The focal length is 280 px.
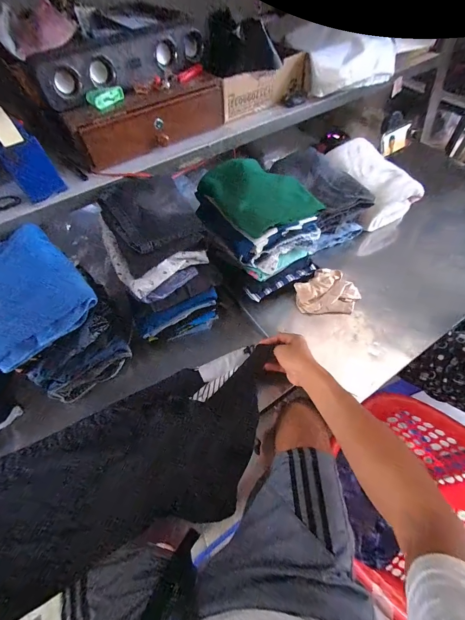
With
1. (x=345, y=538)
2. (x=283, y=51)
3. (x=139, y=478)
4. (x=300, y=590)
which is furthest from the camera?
(x=283, y=51)

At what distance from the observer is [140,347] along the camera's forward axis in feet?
2.142

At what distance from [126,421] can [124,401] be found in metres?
0.043

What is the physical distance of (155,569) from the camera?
457 millimetres

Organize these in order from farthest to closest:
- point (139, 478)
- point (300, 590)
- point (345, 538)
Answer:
point (139, 478)
point (345, 538)
point (300, 590)

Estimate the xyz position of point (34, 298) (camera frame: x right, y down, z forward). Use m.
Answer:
(-0.340, -0.019, 0.475)

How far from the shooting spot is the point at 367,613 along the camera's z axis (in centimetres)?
39.1

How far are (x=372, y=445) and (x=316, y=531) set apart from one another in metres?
0.188

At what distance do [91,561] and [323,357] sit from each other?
565mm

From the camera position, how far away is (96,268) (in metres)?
0.767

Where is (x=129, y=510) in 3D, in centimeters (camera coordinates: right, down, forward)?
(-19.1, 37.1, 51.3)

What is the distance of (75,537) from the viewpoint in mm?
487

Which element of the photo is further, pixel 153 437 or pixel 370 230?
pixel 370 230

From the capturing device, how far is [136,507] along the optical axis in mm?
515

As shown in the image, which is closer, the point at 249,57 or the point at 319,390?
the point at 319,390

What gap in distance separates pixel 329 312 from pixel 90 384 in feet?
1.913

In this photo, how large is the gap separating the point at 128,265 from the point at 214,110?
44.1 cm

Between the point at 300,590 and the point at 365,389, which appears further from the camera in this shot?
the point at 365,389

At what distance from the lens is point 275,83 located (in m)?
0.705

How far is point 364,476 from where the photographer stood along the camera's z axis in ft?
1.271

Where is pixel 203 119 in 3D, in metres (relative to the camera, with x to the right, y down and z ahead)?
(-0.068, -0.450, 0.657)

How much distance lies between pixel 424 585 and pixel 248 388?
15.05 inches

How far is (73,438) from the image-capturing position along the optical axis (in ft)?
1.899
